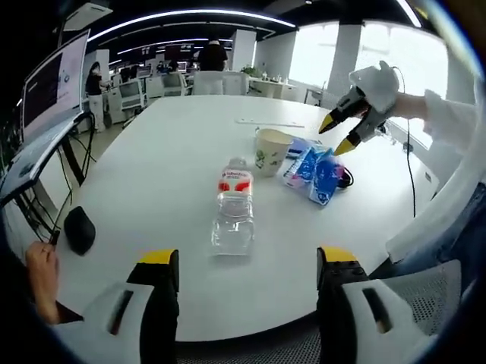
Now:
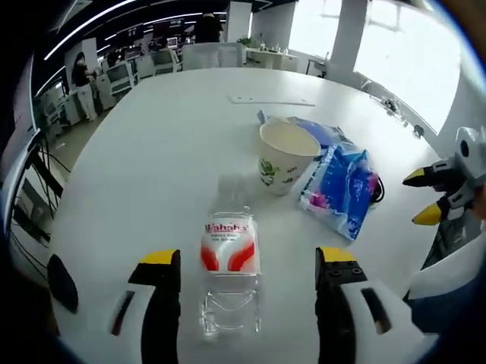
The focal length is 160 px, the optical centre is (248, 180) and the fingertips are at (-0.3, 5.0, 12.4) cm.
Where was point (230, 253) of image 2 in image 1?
[237, 183]
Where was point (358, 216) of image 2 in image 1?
[328, 191]
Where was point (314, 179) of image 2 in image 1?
[293, 168]
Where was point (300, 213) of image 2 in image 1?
[282, 187]
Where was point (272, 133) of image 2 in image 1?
[264, 132]
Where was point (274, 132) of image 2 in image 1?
[266, 132]
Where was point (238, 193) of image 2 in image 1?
[242, 165]
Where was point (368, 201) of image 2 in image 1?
[337, 183]
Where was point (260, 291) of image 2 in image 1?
[254, 227]
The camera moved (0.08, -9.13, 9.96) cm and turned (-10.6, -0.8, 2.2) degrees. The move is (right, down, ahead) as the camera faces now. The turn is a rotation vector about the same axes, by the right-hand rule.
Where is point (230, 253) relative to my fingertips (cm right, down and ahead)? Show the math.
In image 1: (237, 183)
Lens distortion: small
With the camera's turn undone = (237, 183) rotated by (10.6, 0.8, -2.2) degrees = (239, 154)
Parallax in y = 154 - 253 = -99 px
Pixels from centre = 154 - 180 = -26 px
Depth = (focal length * move down - pixels from centre * move ahead) / parallax = (160 * (-9.13) - (-26) * 9.96) / (-99) = (-1460.8 - (-258.96)) / (-99) = -1201.84 / (-99) = 12.1 cm
Right of the camera ≈ -1.4 cm
Down from the camera ≈ 5.9 cm
From the fingertips = (right, down, depth) - fingertips = (-1.4, 5.9, 12.1) - (-0.3, 5.0, 12.4) = (-1.1, 0.9, -0.3) cm
If I closed now, would that point be between the fingertips? yes
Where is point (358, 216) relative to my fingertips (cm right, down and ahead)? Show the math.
In image 1: (328, 191)
Lens distortion: too large to triangulate
Estimated depth ≈ 19.4 cm
Right of the camera ≈ 16.6 cm
Down from the camera ≈ 5.4 cm
From the fingertips = (right, down, depth) - fingertips = (16.6, 5.4, 19.4) - (-0.3, 5.0, 12.4) = (16.9, 0.4, 7.0) cm
If I closed now, would that point be between the fingertips? no
